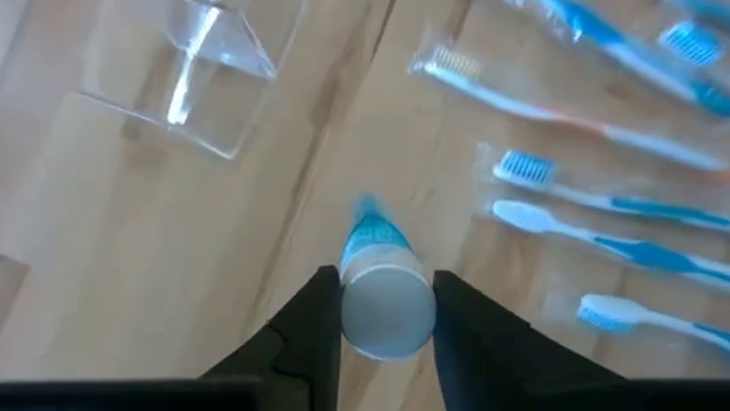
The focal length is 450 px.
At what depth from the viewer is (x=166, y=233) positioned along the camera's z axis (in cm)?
26.3

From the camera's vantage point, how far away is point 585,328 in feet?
0.822

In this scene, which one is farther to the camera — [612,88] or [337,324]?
[612,88]

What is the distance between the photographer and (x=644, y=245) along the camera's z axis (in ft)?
0.799

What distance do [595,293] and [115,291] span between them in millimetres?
278

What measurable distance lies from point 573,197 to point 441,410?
14.1cm

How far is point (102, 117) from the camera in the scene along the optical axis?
0.270 m

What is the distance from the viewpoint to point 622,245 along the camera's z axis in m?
0.242

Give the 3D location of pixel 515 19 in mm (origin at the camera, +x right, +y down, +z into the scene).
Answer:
(90, -111, 269)

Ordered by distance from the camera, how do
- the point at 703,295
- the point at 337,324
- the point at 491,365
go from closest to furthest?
the point at 491,365 < the point at 337,324 < the point at 703,295

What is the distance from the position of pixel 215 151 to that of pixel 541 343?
236 millimetres

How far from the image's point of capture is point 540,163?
0.820 ft

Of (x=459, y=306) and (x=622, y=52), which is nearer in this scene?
(x=459, y=306)

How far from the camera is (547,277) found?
255mm

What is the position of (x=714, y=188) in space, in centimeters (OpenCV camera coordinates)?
(19.5, -1.0, 25.5)

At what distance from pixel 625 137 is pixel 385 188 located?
13.5cm

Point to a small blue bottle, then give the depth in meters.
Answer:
[388,310], 0.098 meters

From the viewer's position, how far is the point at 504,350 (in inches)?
2.66
